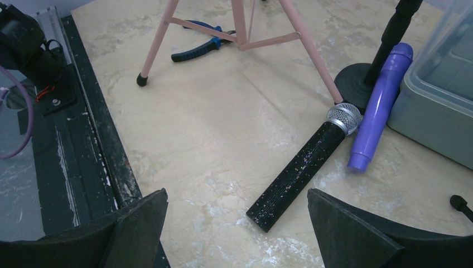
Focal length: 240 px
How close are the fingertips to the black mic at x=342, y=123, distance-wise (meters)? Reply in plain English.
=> The black mic at x=342, y=123 lies roughly 0.27 meters from the fingertips.
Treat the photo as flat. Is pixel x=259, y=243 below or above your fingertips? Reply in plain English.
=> In the photo, pixel x=259, y=243 is below the fingertips.
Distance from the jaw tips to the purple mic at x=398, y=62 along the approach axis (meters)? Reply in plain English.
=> Along the tool axis, the purple mic at x=398, y=62 sits beyond the tool tip by 0.27 meters.
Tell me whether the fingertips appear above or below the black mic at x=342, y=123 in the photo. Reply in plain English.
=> In the photo, the fingertips are below the black mic at x=342, y=123.
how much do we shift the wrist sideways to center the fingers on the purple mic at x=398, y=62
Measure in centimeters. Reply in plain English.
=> The lateral shift required before the jaws line up with the purple mic at x=398, y=62 is 26 centimeters right.
